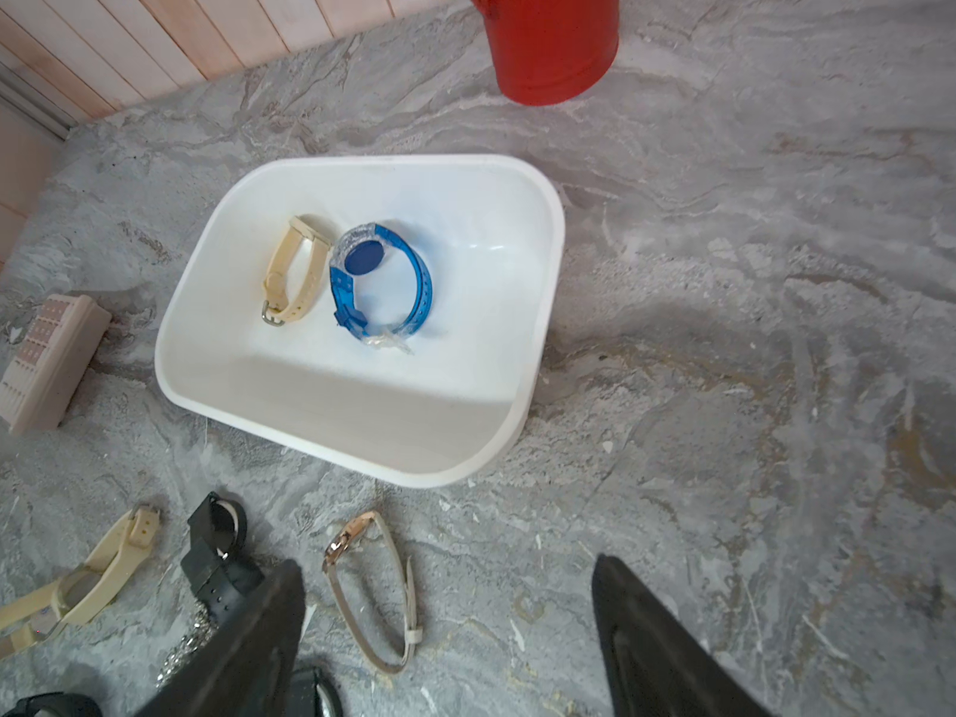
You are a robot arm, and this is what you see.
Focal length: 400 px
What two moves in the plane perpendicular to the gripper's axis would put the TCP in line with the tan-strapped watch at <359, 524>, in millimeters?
Left: 55 mm, down: 94 mm
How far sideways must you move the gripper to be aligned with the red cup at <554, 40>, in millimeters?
Right: 63 mm
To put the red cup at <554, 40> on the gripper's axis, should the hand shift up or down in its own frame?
Up
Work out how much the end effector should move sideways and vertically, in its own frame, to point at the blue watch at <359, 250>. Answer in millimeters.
Left: 68 mm, up: 23 mm
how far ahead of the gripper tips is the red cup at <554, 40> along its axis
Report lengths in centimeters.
25 cm
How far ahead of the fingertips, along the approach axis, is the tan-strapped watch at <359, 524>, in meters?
0.10 m
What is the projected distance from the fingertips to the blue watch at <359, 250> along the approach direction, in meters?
0.22 m
